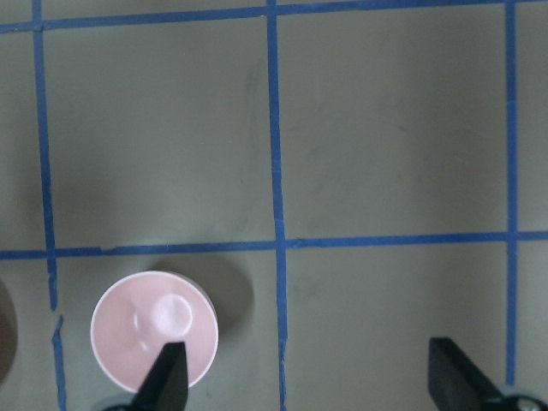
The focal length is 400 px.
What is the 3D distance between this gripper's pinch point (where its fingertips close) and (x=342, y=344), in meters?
0.277

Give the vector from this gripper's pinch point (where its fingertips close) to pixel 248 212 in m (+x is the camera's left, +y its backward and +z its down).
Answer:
(0.039, -0.251, -0.052)

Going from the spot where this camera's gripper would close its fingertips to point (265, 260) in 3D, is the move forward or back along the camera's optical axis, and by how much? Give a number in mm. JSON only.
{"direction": "forward", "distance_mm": 254}

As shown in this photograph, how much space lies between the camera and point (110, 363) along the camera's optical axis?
14.80 inches

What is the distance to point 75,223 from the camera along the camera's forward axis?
0.419 m

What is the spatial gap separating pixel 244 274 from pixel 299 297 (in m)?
0.062

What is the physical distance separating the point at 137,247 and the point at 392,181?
0.273 m

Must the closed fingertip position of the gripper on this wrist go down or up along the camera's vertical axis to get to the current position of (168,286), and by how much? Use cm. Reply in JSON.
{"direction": "down", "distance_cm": 2.5}

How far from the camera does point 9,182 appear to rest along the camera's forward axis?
0.418 metres

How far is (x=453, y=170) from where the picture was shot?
40.2 cm

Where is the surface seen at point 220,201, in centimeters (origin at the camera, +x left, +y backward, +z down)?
(5.7, -41.2, -0.5)

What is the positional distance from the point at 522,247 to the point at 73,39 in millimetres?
506

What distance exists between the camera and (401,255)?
0.409 meters

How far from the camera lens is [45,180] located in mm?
417

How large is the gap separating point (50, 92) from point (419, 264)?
1.379ft

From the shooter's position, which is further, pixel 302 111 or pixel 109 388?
pixel 109 388

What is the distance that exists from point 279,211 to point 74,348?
268mm

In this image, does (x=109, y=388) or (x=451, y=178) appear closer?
(x=451, y=178)

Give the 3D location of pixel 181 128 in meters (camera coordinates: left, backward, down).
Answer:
(0.096, -0.408, -0.081)

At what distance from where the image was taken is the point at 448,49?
393 mm

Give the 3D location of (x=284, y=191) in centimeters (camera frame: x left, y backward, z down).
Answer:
(-1.0, -40.9, -1.6)

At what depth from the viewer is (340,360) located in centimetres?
41.9

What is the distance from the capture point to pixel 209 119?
0.407 meters

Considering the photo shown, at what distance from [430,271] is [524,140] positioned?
0.161 m

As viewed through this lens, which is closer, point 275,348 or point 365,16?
point 365,16
